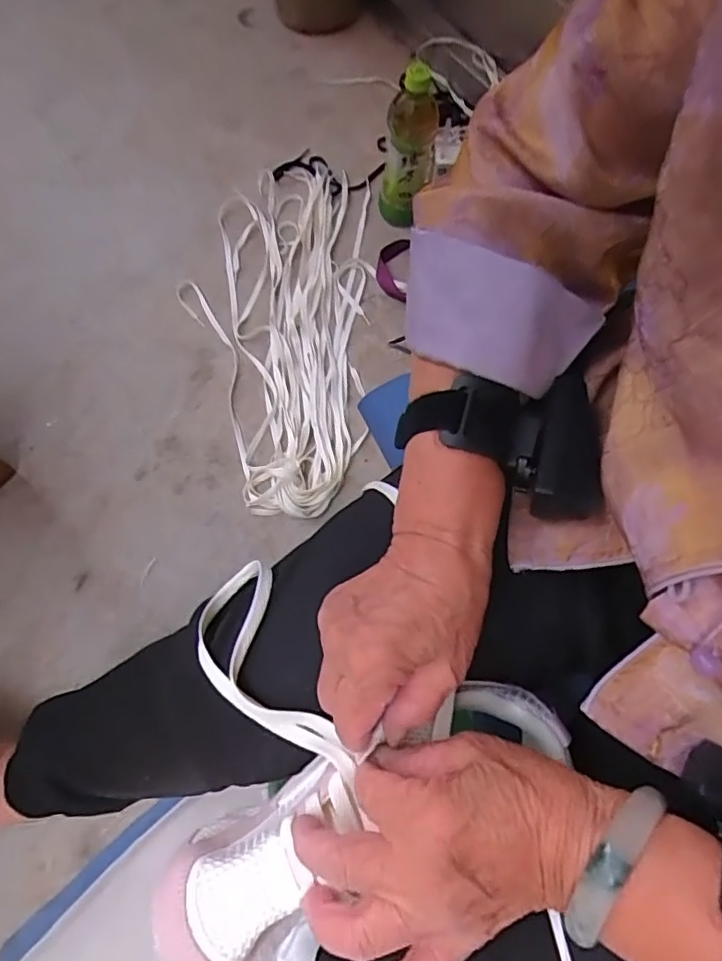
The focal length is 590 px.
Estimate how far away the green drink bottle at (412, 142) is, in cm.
83.5
